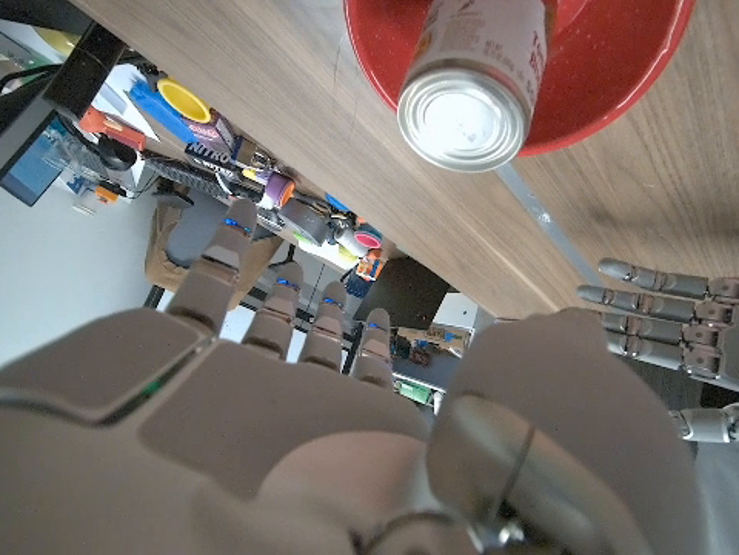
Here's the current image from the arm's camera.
Which is farther away in this picture, the point at x=28, y=255 or the label at pixel x=488, y=20? Answer: the point at x=28, y=255
Is distance camera to the point at x=474, y=236 smaller than 40 inches? Return a boolean. Answer: true
Seen from the camera, which is farther off, the point at x=179, y=119 or the point at x=36, y=222? Answer: the point at x=36, y=222
Which is the far one, the point at x=645, y=137 or the point at x=94, y=31? Answer: the point at x=94, y=31
Please estimate how far the label at pixel x=488, y=20 lies from the point at x=179, y=119. Use inches. A rough figure will do. Answer: ~28 inches
The point at x=625, y=90 is how far from the camera, in inches? A rough figure will do. Answer: ~7 inches
